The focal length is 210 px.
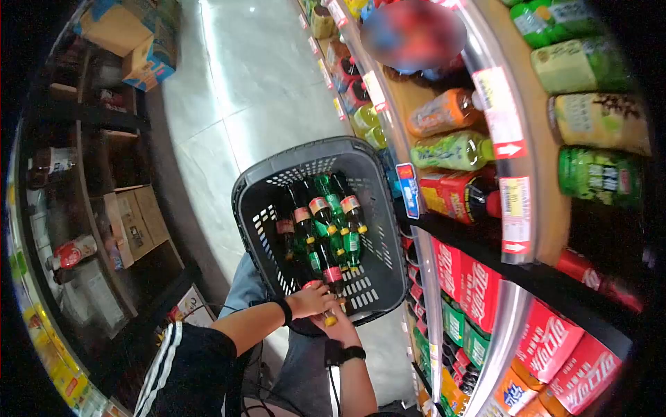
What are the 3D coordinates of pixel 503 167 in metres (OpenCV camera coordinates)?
(0.184, -0.050, 0.175)

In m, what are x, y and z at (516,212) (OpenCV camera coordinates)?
(0.207, 0.000, 0.177)

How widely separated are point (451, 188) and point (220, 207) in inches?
35.18

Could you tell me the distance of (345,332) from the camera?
0.453m

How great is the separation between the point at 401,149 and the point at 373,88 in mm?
155

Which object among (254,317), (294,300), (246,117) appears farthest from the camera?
(246,117)

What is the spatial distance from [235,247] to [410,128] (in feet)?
2.685

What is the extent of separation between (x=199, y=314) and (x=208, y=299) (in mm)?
145

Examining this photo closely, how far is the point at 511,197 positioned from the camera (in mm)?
177

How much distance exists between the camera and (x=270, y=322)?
1.057ft

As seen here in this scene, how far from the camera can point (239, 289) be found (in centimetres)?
51.8

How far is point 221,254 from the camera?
0.888 meters

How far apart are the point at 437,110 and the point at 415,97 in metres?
0.148

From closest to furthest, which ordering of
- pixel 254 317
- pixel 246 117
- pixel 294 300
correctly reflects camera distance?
1. pixel 254 317
2. pixel 294 300
3. pixel 246 117

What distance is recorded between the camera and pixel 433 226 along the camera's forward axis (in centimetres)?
43.2

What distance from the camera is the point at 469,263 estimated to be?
32.8 cm

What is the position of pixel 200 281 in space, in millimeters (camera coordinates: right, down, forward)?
(-661, 338, 867)

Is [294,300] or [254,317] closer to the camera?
[254,317]

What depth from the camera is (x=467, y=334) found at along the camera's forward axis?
1.313ft

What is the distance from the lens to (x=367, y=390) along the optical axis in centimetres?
33.3

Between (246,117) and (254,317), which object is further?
(246,117)

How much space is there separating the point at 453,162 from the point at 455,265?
0.221m
